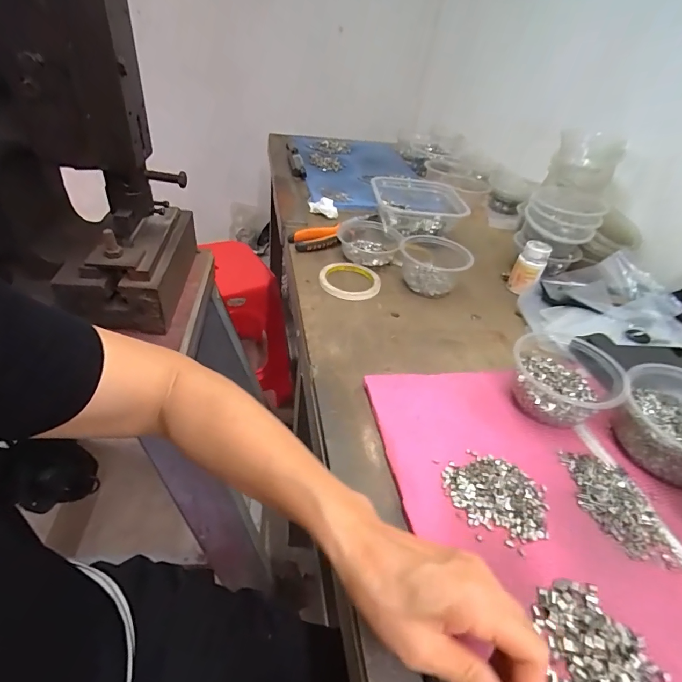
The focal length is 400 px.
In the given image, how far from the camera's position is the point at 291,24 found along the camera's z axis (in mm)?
961

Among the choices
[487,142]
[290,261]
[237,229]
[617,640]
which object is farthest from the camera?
[237,229]

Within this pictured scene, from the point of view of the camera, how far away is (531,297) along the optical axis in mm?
650

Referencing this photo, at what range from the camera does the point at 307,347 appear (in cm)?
51.4

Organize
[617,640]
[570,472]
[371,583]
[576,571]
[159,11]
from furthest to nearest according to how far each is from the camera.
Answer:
[159,11] → [570,472] → [576,571] → [617,640] → [371,583]

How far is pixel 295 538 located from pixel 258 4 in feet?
4.50

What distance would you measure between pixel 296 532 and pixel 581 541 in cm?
80.0

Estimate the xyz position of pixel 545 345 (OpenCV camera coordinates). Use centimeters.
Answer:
(28.2, 0.6, 55.2)

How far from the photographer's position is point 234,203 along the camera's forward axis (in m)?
1.66

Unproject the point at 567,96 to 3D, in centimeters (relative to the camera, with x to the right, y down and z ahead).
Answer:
(37.4, -40.3, 65.9)

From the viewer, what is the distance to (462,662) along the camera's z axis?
0.736 ft

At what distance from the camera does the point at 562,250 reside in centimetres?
68.0

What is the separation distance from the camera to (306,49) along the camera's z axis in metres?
0.94

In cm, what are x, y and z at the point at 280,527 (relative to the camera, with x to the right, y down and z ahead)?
(-15.4, 47.5, 101.7)

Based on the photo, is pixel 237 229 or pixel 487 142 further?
pixel 237 229

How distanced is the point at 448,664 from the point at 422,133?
118.1 centimetres

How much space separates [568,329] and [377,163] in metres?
0.69

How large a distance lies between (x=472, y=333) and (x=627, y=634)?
370mm

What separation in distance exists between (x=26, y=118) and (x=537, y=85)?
68.4cm

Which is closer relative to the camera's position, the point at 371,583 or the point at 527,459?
the point at 371,583

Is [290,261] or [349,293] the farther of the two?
[290,261]

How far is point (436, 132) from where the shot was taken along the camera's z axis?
107.0 cm

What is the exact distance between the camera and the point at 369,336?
0.55 m
